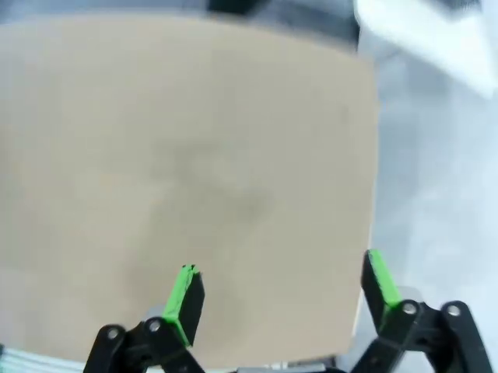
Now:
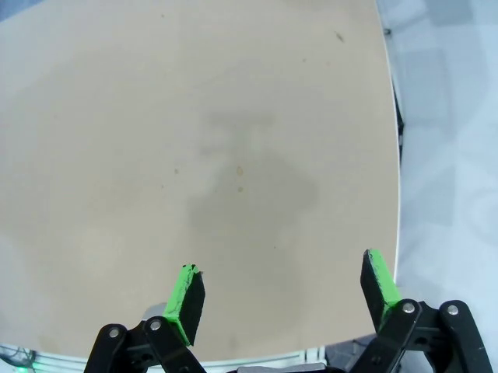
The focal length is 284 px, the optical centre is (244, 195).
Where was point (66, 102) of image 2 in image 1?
[104, 113]
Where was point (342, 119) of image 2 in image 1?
[340, 178]
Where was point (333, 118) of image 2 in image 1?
[333, 176]
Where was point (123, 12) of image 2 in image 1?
[174, 42]
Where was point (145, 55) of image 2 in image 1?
[189, 90]
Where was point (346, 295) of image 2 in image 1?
[322, 319]
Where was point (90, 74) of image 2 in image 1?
[134, 93]
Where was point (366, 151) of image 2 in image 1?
[353, 205]
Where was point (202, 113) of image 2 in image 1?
[232, 154]
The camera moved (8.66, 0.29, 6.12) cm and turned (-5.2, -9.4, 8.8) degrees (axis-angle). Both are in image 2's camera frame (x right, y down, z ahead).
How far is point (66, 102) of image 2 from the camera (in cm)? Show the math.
Same point in image 1: (104, 113)
Lens distortion: too large to triangulate
Depth by eye ≈ 32.6 cm
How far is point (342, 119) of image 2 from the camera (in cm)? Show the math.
Same point in image 1: (340, 178)
Lens distortion: too large to triangulate
Depth by eye ≈ 33.4 cm
